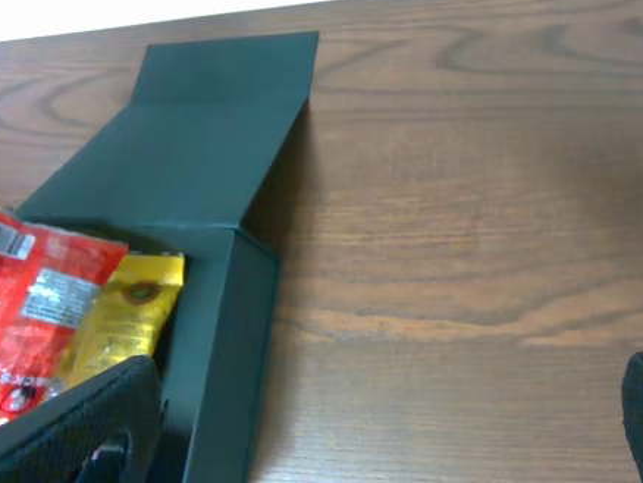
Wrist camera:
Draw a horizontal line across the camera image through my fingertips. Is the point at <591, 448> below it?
Yes.
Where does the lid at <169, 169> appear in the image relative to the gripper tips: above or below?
The lid at <169, 169> appears above the gripper tips in the image.
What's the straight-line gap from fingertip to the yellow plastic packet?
Distance from the claw tips to the yellow plastic packet is estimated at 35.0 cm.
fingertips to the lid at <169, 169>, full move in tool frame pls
Measured from the fingertips in the end effector's frame, the lid at <169, 169> lies 17.8 cm to the left, 5.6 cm down and 29.7 cm forward.
